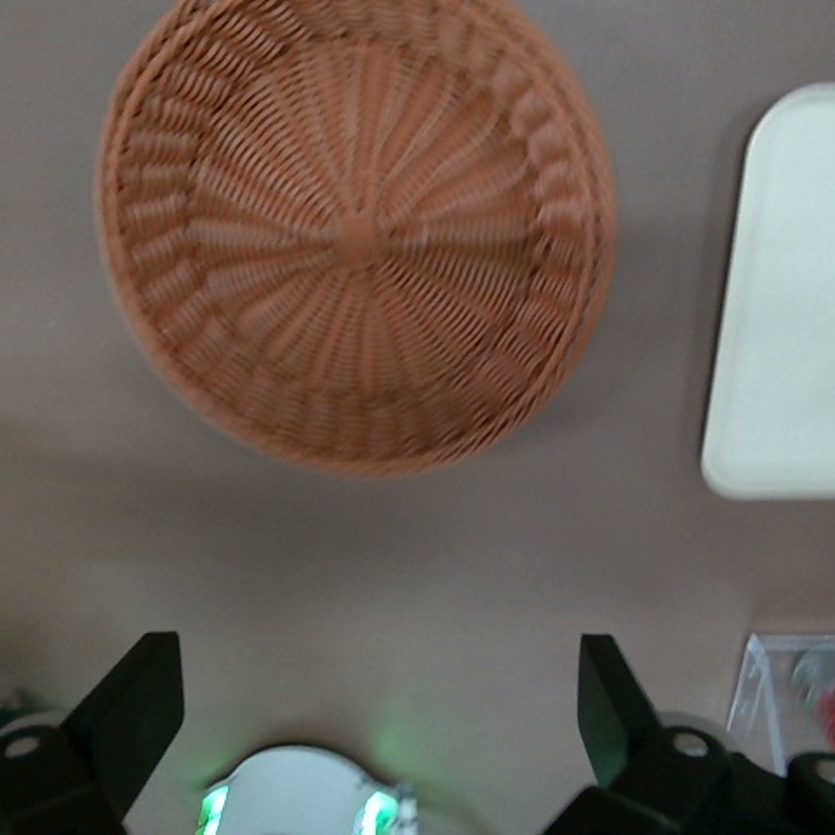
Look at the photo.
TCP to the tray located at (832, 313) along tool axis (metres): 0.290
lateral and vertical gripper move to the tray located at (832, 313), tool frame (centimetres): right by 27.2, up by 7.9
